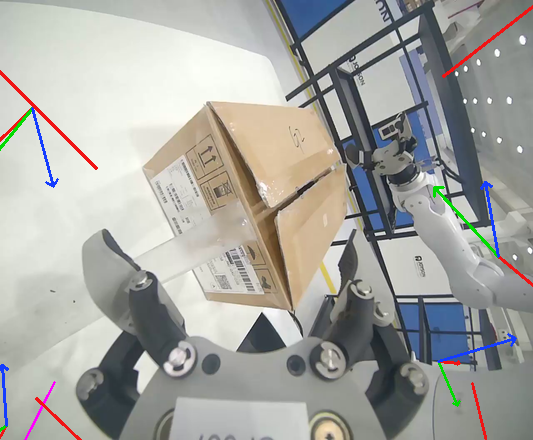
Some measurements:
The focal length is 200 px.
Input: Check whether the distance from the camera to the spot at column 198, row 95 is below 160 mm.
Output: no
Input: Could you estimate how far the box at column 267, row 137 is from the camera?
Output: about 237 mm
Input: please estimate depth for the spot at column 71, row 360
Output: about 192 mm
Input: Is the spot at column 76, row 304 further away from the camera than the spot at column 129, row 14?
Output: no
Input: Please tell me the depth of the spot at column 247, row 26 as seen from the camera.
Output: about 1873 mm
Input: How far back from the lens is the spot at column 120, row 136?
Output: about 272 mm
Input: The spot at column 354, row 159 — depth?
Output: about 445 mm
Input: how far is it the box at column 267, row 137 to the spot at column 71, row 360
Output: about 326 mm
